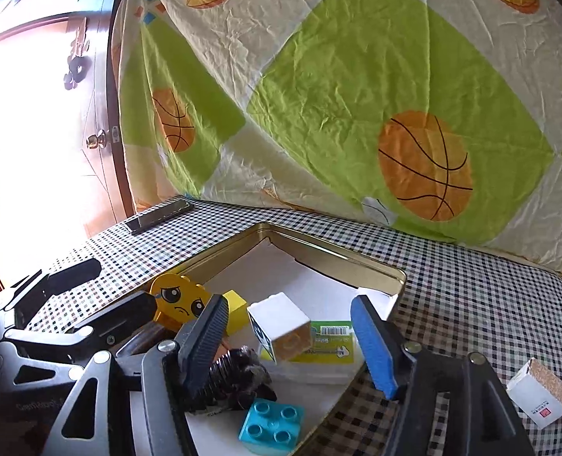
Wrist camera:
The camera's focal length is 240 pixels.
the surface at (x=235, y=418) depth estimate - 0.128 m.
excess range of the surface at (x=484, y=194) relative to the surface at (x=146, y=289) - 0.049 m.
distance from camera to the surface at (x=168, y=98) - 0.440 m.
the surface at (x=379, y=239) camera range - 0.359 m.
